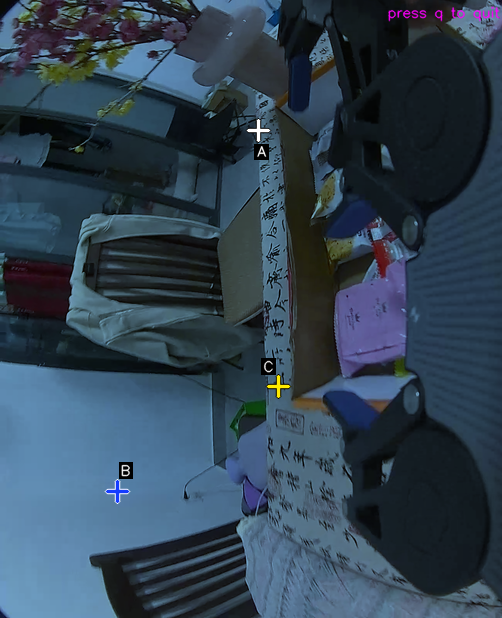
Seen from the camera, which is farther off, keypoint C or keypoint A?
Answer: keypoint A
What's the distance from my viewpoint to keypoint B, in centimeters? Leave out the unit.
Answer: 99
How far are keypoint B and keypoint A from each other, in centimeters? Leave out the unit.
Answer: 137
